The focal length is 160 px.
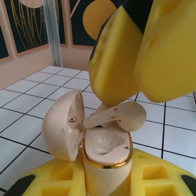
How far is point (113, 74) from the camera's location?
0.086 meters

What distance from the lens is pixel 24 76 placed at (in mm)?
729

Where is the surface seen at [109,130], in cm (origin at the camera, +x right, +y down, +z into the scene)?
(0.6, 1.7, 8.3)

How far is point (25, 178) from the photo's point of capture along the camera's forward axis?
0.070 meters

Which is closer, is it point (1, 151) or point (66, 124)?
point (66, 124)

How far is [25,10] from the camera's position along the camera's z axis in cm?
67.0

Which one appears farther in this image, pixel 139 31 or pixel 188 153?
pixel 188 153

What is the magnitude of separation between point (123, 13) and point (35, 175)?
9.8 cm

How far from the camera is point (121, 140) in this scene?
78 mm

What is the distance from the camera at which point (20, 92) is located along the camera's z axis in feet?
2.016

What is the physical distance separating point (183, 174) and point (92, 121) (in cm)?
4.8

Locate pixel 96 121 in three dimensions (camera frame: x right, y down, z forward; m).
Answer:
(-0.001, 0.012, 0.083)

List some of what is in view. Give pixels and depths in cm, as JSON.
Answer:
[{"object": "cream earbud", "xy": [116, 116], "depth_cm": 7.9}, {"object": "cream charging case", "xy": [105, 163], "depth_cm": 6.8}, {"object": "lid", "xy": [60, 127], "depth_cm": 7.2}]

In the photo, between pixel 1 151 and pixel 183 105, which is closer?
pixel 1 151

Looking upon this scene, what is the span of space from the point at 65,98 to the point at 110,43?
1.52 inches

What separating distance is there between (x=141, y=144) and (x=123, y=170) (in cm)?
33.9

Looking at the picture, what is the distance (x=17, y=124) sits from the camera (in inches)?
17.91

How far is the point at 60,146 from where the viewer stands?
72 mm
